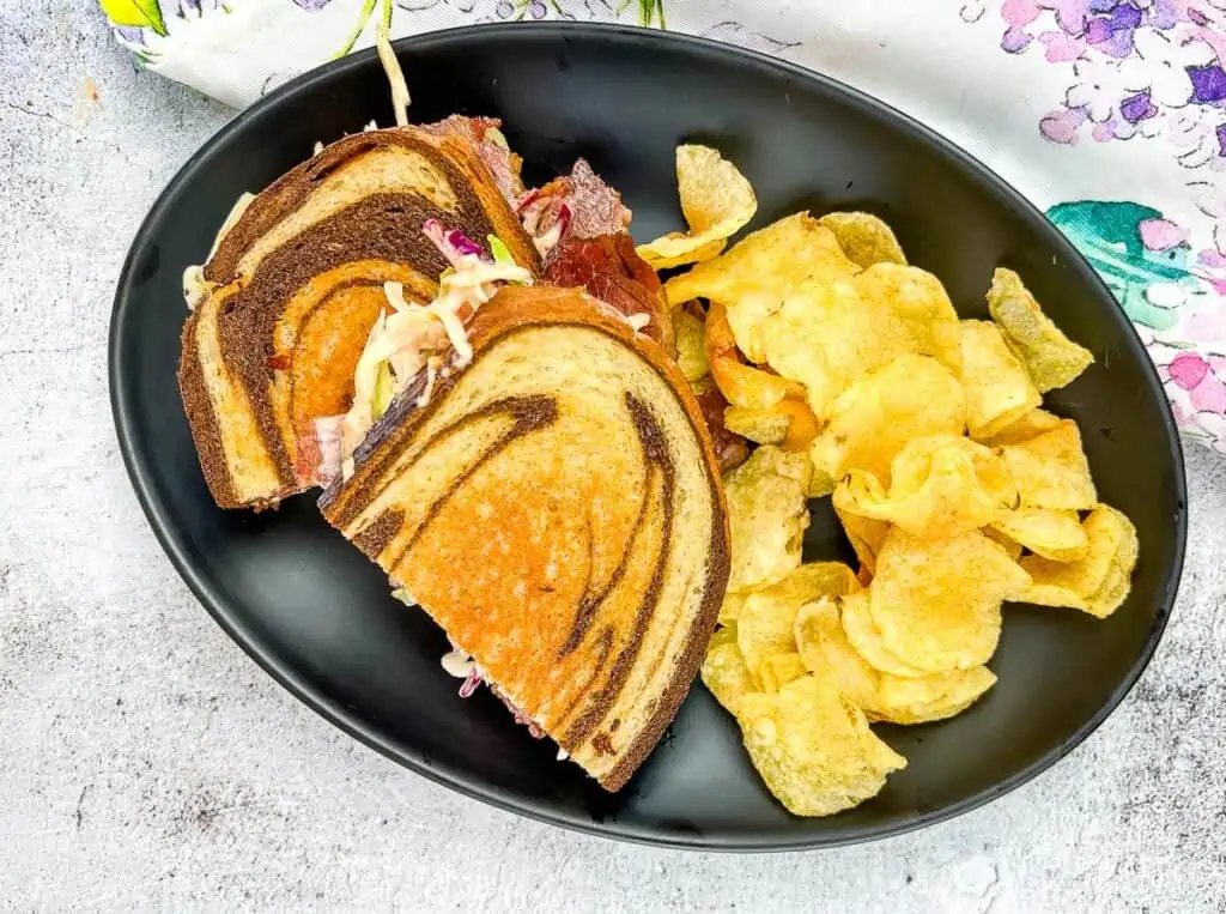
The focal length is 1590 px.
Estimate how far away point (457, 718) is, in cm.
44.6
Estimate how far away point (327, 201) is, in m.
0.411
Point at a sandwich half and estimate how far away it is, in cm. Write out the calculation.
Position in the image: (552, 518)
Endpoints: (481, 308), (636, 764)
Apparent span = √((636 − 481)² + (764 − 308)²) = 482 px
True span ≈ 12.6 cm
Depth = focal length × true span / apparent span = 1590 × 12.6 / 482 = 41.6 cm
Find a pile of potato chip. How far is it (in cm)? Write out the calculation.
Position in the image: (885, 474)
Endpoints: (826, 215), (905, 764)
Apparent span = √((905 − 826)² + (764 − 215)²) = 555 px
True span ≈ 14.9 cm
Depth = focal length × true span / apparent span = 1590 × 14.9 / 555 = 42.7 cm
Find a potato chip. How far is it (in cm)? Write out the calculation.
Position in the image: (860, 331)
Endpoints: (736, 338), (953, 306)
Apparent span = √((953 − 736)² + (338 − 306)²) = 219 px
True span ≈ 5.8 cm
Depth = focal length × true span / apparent span = 1590 × 5.8 / 219 = 42.1 cm
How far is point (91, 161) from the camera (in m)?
0.480
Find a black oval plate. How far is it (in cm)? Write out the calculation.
Position in the image: (632, 150)
Endpoints: (117, 319), (1184, 532)
Apparent span = √((1184 − 117)² + (532 − 319)²) = 1088 px
True span ≈ 30.1 cm
Depth = focal length × true span / apparent span = 1590 × 30.1 / 1088 = 44.0 cm
